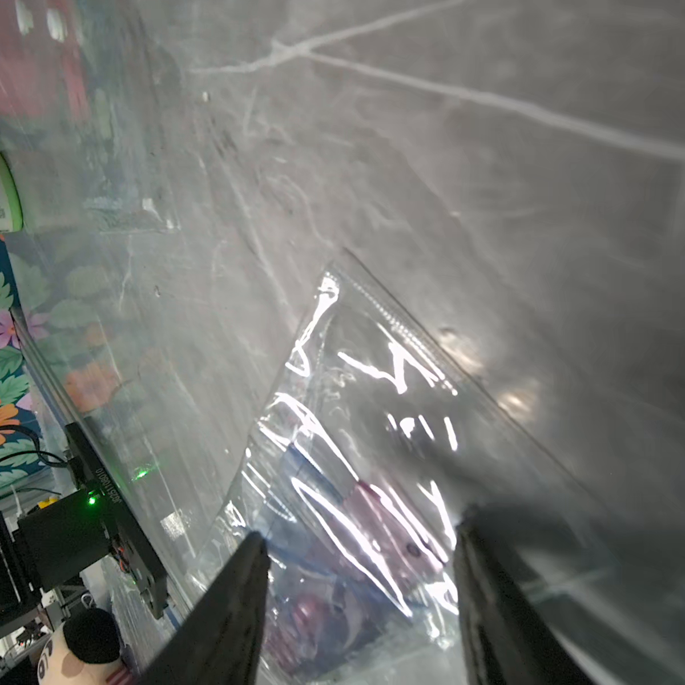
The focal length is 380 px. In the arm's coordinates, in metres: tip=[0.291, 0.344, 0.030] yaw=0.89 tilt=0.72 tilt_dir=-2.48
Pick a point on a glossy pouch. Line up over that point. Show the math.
Glossy pouch: at (379, 415)
Where the gripper would land: (399, 505)
Error right in the image ≈ -0.007 m
Error up in the image ≈ 0.025 m
Image right, in the arm's axes = (cos(yaw), sin(yaw)) = (cos(0.89), sin(0.89)) = (0.629, 0.777)
Image up, in the arm's axes = (-sin(yaw), cos(yaw)) = (-0.777, 0.629)
Move = error right * image right + error up * image up = -0.007 * (0.629, 0.777) + 0.025 * (-0.777, 0.629) = (-0.024, 0.010) m
New position = tip + move = (0.291, 0.344) + (-0.024, 0.010) = (0.267, 0.354) m
Length of the move = sqrt((-0.024)^2 + 0.010^2) = 0.026 m
Lined up to begin with (within 0.02 m)? 0.026 >= 0.02, so no
